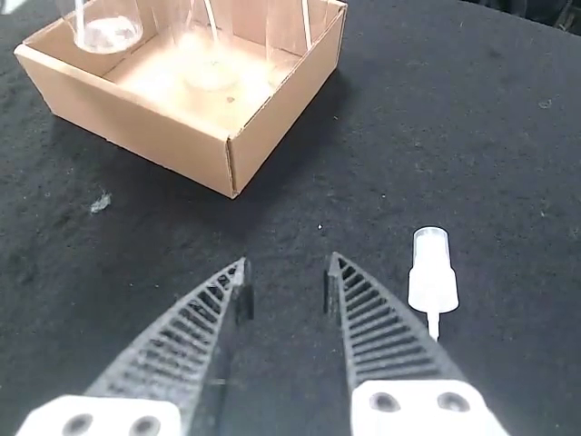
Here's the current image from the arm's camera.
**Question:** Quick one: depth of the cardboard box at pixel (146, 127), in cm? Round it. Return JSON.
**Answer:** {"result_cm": 24}

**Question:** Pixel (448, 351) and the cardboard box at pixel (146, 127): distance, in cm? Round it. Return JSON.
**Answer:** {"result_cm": 20}

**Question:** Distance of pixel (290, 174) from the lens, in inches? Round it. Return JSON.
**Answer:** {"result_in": 10}

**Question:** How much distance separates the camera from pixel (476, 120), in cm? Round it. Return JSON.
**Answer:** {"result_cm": 29}

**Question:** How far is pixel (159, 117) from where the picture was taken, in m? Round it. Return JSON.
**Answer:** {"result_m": 0.22}

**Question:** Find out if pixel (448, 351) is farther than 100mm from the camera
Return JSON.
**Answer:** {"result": true}

